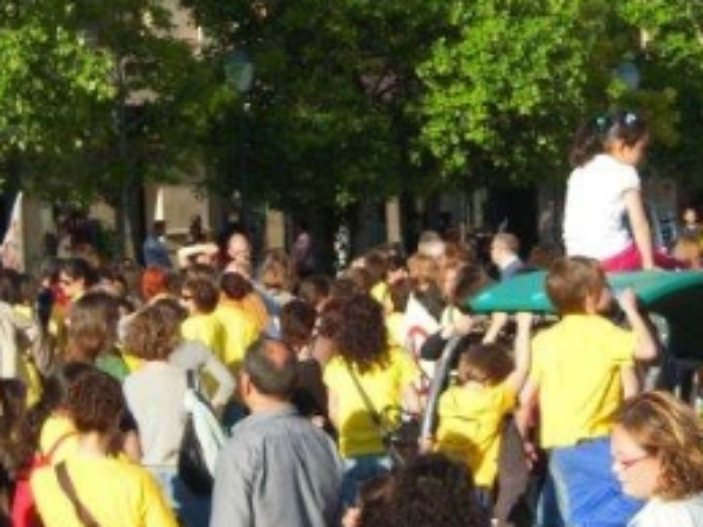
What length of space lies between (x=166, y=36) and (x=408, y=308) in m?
20.1

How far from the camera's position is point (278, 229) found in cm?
4680

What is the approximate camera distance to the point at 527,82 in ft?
131

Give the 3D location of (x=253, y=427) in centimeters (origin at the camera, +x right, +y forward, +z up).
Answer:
(-33, 890, -55)

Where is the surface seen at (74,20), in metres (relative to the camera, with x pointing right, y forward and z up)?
(-3.48, 32.84, 3.05)

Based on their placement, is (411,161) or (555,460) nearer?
(555,460)

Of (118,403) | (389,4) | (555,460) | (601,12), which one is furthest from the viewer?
(601,12)

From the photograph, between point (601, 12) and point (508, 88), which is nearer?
point (508, 88)

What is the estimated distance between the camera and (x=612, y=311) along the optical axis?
11.5 m

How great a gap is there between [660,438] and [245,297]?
8.74 meters

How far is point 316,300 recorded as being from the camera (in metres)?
17.8

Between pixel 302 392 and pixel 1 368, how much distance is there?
2.32 meters

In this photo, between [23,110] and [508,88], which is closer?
[23,110]

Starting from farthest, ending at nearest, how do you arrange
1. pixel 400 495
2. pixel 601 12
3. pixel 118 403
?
pixel 601 12 → pixel 118 403 → pixel 400 495

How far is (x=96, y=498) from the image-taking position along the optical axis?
865cm

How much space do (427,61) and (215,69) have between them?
157 inches

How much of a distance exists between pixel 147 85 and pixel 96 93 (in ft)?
17.6

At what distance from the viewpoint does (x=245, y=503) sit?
8763 millimetres

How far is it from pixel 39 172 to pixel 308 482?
2484cm

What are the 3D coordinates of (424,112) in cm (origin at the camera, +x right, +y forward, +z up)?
(110, 3949, 227)

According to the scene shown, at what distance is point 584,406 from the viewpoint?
1112 cm

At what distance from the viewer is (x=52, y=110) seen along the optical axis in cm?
2937

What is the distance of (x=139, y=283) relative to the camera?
18.4 m
